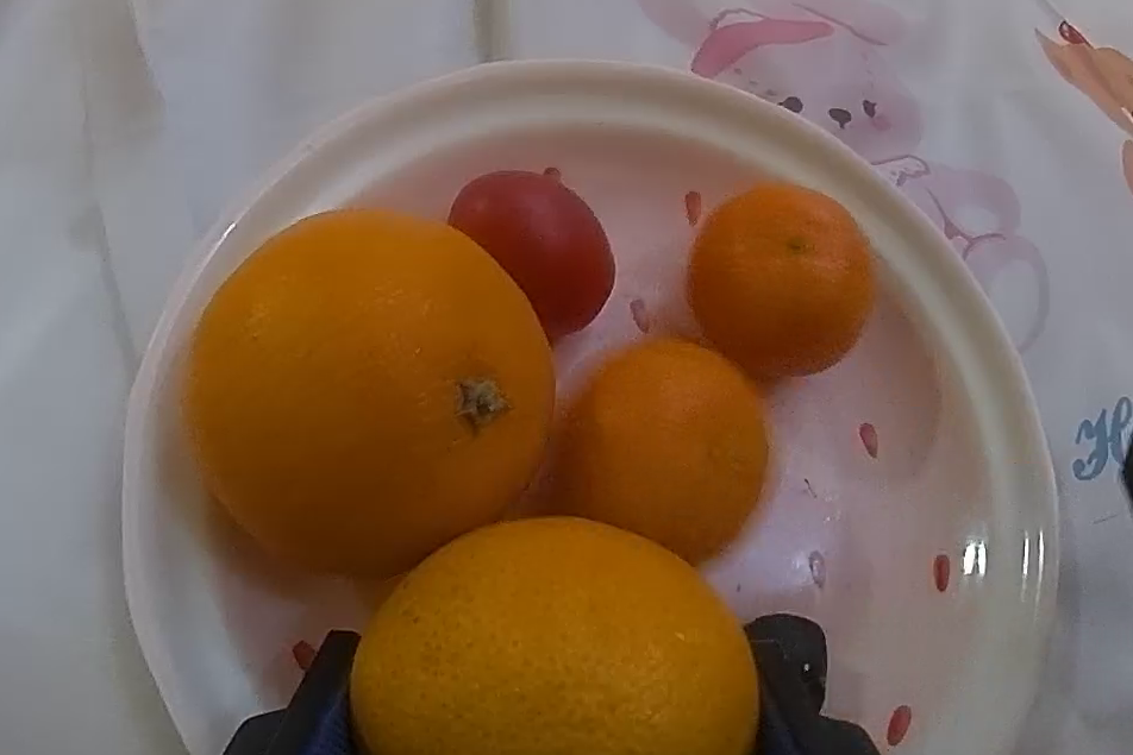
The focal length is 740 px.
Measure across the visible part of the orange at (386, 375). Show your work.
Actual size ≈ 6.1 cm
Endpoints: (205, 477), (525, 297)
Apparent size = √((525 - 205)² + (477 - 297)²) = 367 px
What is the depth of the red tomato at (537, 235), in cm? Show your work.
Actual size ≈ 3.7 cm
Endpoints: (483, 175), (601, 307)
Apparent size = √((601 - 483)² + (307 - 175)²) = 177 px
Depth = focal length × actual size / apparent size = 740 × 3.7 / 177 = 15.5 cm
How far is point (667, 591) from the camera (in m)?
0.096
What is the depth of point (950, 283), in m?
0.160
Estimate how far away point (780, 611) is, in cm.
15.6
